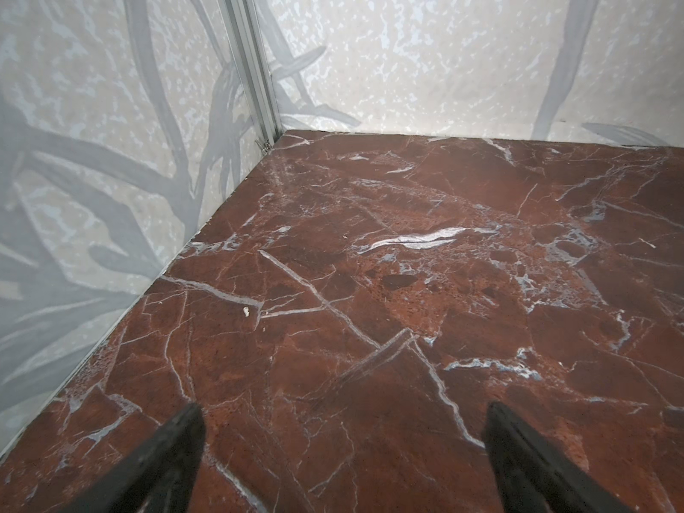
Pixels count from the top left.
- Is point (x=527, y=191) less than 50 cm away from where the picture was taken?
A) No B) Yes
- B) Yes
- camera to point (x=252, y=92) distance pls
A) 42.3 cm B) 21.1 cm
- A) 42.3 cm
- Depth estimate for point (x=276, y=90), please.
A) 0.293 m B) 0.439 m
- B) 0.439 m
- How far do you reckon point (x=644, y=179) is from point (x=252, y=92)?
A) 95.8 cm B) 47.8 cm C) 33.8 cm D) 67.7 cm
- B) 47.8 cm
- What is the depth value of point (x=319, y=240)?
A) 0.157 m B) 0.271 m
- B) 0.271 m
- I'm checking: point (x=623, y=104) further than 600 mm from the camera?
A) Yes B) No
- B) No
